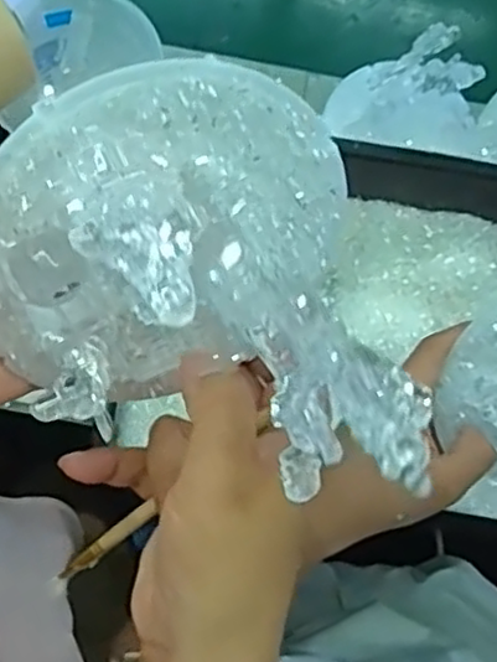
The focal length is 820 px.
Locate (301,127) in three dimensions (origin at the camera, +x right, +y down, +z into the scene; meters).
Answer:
(0.015, -0.063, 0.258)

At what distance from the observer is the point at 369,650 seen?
2.072 feet

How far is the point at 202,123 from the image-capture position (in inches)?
9.58

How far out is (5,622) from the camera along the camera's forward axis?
14.80 inches

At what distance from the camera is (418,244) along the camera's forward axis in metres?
0.69

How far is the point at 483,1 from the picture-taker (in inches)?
40.03

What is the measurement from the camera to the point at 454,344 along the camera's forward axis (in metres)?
0.51

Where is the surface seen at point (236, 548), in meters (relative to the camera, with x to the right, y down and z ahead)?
(-0.005, 0.067, 0.254)

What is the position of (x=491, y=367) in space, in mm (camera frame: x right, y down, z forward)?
(141, 22, 515)

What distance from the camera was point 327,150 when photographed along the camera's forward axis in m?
0.27

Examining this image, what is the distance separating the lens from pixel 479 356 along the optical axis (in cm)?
51.3

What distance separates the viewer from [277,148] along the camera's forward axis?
0.852 feet

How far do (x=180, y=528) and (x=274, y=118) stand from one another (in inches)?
5.14
